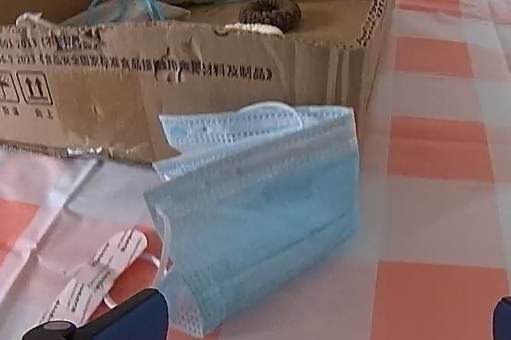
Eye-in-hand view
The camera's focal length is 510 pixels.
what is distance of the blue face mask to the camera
18.7 centimetres
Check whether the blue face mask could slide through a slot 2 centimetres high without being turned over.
nope
